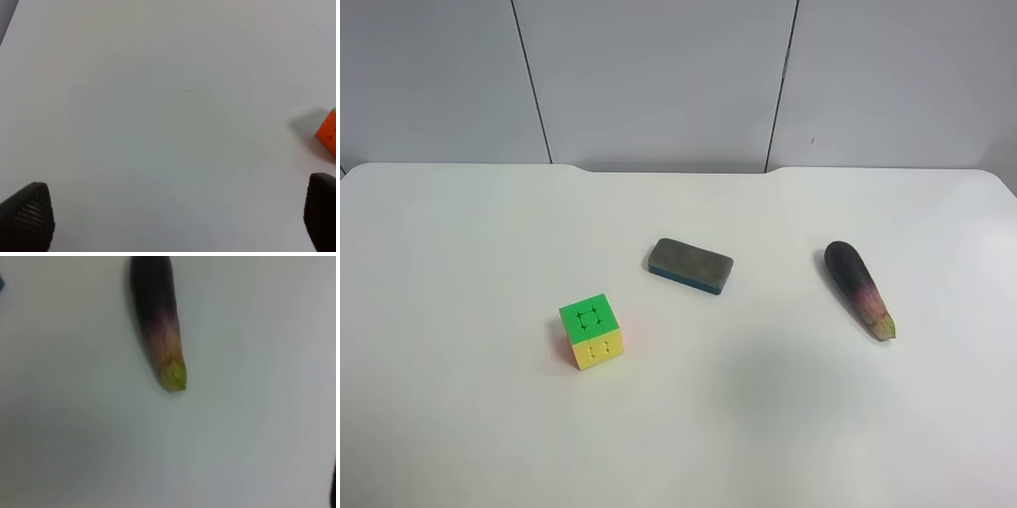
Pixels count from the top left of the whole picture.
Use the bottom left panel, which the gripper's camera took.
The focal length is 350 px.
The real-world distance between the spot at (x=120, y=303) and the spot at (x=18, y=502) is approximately 7.0 in.
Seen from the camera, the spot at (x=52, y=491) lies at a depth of 10.6 in.
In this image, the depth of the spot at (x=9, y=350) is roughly 11.3 in.
